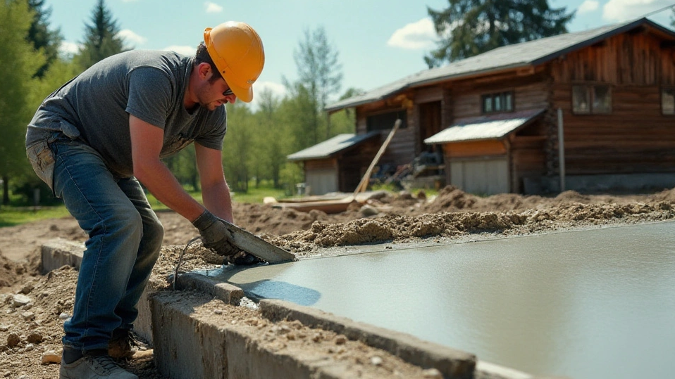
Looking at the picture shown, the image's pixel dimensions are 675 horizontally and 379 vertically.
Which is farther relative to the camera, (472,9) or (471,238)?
(472,9)

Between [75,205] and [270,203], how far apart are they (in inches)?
358

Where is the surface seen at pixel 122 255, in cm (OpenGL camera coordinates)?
(-94, -29, -280)

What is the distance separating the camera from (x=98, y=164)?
117 inches

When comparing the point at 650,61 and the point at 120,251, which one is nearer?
the point at 120,251

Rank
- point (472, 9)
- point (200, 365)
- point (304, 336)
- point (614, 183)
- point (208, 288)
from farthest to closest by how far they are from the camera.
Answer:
point (472, 9) → point (614, 183) → point (208, 288) → point (200, 365) → point (304, 336)

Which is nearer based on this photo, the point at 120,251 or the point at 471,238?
the point at 120,251

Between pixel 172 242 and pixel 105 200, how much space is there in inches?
208

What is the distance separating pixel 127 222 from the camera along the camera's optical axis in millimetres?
2800

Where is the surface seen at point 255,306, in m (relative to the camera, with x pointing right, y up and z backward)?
(-0.35, -0.49, -2.73)

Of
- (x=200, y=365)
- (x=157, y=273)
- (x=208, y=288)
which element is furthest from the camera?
(x=157, y=273)

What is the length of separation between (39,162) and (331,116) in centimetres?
3757

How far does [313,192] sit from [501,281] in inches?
770

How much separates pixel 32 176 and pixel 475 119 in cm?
1778

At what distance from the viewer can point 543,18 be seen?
3106cm

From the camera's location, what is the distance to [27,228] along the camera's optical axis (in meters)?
13.5

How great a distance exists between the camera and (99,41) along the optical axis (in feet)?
132

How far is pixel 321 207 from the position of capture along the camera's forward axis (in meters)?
10.4

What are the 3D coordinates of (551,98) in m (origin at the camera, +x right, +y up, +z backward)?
(5.01, 2.15, -15.37)

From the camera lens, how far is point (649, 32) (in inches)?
653

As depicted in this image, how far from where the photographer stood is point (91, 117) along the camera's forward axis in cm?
302

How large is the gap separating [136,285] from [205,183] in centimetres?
69

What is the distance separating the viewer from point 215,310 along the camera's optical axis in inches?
107
